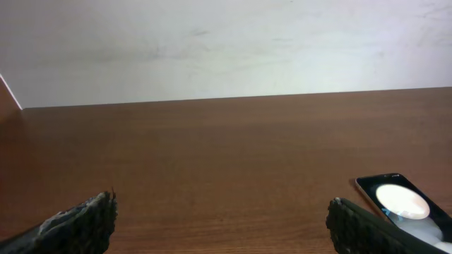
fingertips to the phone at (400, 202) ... 30.3 cm.
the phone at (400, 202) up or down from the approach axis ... Down.
